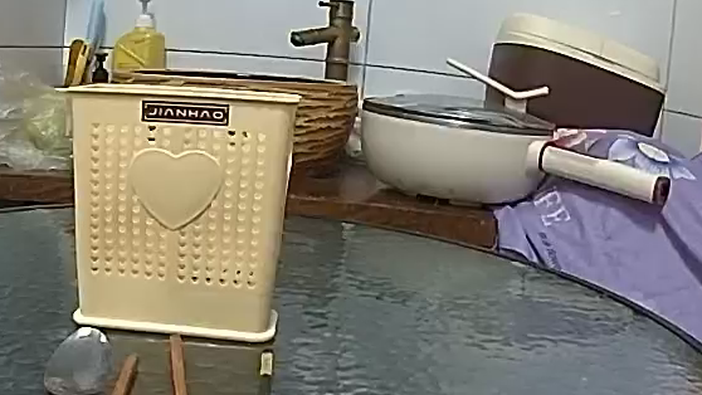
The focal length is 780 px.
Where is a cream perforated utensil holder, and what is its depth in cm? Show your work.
Pixel: (185, 172)
Edge pixels: (75, 204), (284, 218)
Apparent size = √((284 − 75)² + (218 − 204)²) = 209 px
Physical size ≈ 13.3 cm
Depth = focal length × physical size ÷ apparent size = 780 × 13.3 ÷ 209 = 49.6 cm
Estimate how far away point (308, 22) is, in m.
1.392
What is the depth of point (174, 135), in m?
0.463
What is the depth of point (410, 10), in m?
1.361
